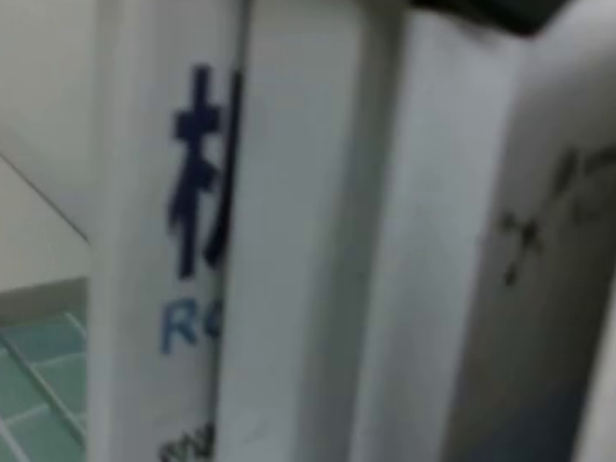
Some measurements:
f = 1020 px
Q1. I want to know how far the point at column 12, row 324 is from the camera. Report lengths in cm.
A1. Approximately 63.2 cm.

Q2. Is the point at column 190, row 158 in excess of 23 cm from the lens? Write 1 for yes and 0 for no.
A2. 0

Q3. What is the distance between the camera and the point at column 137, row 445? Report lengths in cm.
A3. Roughly 13.5 cm from the viewpoint.

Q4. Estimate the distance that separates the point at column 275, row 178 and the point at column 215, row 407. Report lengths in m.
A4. About 0.039 m.

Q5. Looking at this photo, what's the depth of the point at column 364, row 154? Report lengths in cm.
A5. 11.2 cm.

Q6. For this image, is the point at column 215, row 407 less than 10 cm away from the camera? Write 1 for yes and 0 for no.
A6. 0

